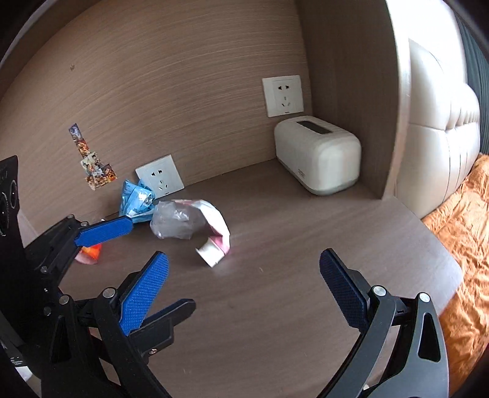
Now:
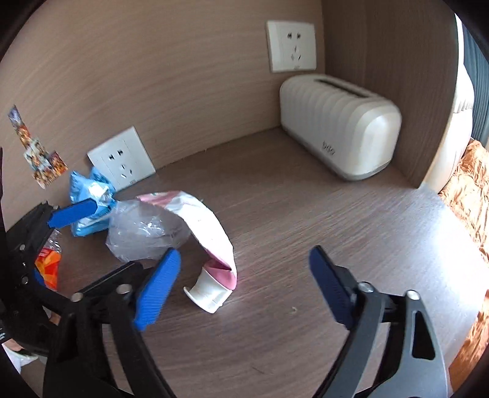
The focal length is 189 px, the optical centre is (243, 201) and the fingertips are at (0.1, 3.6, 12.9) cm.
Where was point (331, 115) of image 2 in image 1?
[301, 147]
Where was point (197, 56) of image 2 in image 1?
[215, 107]
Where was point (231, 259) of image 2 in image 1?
[226, 234]
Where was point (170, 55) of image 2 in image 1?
[195, 106]
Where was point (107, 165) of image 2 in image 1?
[149, 179]
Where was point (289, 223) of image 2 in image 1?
[270, 220]
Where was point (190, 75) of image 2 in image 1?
[210, 120]
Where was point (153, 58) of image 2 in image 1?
[184, 107]
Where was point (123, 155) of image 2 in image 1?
[162, 173]
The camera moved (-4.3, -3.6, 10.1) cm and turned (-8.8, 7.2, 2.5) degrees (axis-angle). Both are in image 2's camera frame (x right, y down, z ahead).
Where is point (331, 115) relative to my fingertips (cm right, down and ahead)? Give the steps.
In image 1: (301, 147)
Lens distortion: too large to triangulate
Estimated depth ≈ 17.2 cm
Right of the camera ≈ 9.5 cm
Down from the camera ≈ -9.2 cm
From the fingertips = (right, down, depth) - fingertips = (9.5, -9.2, 17.2) - (0.1, 3.6, 12.9) = (9.4, -12.8, 4.3) cm
Is that point where the fingertips would close? no
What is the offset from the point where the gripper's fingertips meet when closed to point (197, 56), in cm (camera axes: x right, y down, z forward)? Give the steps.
In image 1: (215, 107)
Lens distortion: too large to triangulate
Estimated depth ≈ 18.2 cm
Right of the camera ≈ -5.9 cm
Down from the camera ≈ -18.5 cm
From the fingertips = (right, down, depth) - fingertips = (-5.9, -18.5, 18.2) - (0.1, 3.6, 12.9) = (-6.0, -22.1, 5.3) cm
Is that point where the fingertips would close? no
